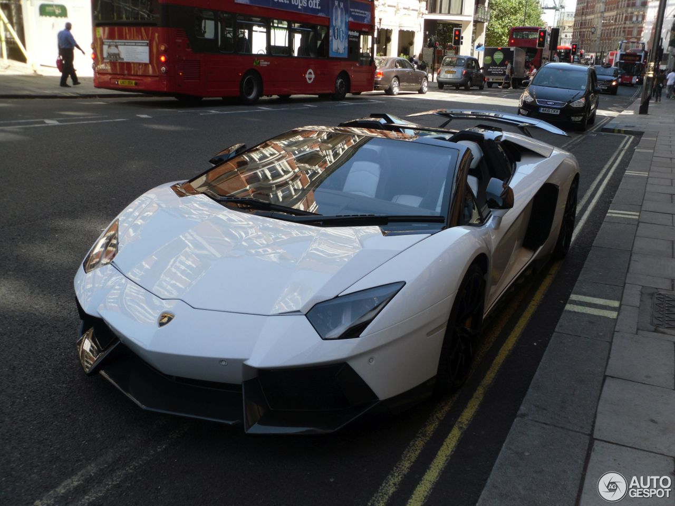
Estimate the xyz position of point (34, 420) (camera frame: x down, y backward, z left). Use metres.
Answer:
(0.70, -2.80, 1.27)

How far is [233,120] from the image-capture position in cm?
1434

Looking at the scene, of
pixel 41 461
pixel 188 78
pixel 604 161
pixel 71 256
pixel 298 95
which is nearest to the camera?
pixel 41 461

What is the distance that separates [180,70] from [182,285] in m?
14.5

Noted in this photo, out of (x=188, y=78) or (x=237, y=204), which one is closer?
(x=237, y=204)

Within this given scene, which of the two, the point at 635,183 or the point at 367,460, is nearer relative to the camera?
the point at 367,460

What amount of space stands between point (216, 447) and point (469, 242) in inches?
59.2

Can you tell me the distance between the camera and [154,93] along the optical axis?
17.8 metres

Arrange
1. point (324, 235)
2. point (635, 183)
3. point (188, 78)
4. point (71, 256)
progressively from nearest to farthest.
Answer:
point (324, 235) → point (71, 256) → point (635, 183) → point (188, 78)

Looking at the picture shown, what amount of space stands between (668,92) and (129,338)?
44409 millimetres

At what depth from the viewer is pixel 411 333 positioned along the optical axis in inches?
107

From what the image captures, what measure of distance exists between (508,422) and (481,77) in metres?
37.8

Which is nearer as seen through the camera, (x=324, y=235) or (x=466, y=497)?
(x=466, y=497)

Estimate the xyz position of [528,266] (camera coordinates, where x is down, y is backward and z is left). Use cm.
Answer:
(10, -472, -134)

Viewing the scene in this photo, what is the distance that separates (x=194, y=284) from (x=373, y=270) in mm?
740

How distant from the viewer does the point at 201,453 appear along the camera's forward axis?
8.71 ft

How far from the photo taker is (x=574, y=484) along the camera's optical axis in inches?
104

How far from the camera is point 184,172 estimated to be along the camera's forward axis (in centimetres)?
839

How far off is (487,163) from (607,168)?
26.0ft

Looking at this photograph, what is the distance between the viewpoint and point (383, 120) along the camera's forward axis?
4555mm

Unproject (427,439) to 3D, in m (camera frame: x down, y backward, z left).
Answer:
(0.81, -2.91, -0.39)

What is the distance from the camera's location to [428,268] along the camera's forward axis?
2889 mm

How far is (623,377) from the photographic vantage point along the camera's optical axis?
3604 mm
